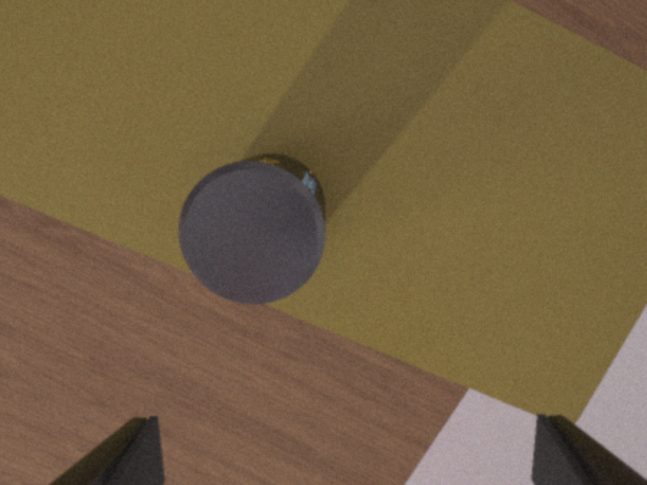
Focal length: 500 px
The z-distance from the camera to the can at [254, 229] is 0.248 metres.
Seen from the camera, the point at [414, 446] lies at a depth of 0.398 metres.
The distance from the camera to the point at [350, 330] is 0.376 metres.
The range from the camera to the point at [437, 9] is 0.328 metres.
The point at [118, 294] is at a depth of 0.372 metres.
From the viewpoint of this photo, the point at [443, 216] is 0.358 metres away.
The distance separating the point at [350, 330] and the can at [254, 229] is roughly 0.157 metres.
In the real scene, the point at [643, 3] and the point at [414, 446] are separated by 0.361 metres, point to point.
